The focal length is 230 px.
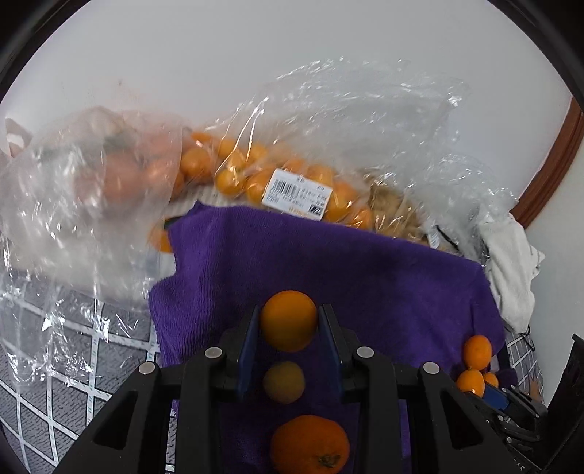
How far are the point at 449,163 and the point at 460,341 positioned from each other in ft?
0.77

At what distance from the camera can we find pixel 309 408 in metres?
0.11

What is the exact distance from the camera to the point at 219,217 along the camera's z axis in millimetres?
141

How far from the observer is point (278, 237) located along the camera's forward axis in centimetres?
15.5

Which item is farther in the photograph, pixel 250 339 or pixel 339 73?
pixel 339 73

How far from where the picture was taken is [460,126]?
0.763 feet

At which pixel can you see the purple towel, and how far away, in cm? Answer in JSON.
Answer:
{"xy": [329, 263], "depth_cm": 17.1}

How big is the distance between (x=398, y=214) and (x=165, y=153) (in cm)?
24.1

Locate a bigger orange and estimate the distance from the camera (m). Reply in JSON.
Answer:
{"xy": [309, 445], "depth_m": 0.075}

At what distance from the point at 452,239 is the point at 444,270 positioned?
2.56 inches

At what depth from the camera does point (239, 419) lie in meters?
0.10

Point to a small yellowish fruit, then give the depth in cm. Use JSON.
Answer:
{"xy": [284, 381], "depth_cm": 10.5}

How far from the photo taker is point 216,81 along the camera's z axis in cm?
18.4

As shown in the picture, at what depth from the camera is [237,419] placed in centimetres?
9.5

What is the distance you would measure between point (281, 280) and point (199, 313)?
0.222 ft

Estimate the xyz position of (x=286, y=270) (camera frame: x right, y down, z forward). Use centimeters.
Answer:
(-0.2, 1.2, 15.9)

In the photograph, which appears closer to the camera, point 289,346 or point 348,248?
point 289,346

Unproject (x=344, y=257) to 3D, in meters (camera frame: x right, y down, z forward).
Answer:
(0.044, 0.004, 0.174)

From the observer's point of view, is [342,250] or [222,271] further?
[342,250]

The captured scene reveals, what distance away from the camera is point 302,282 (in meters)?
0.16
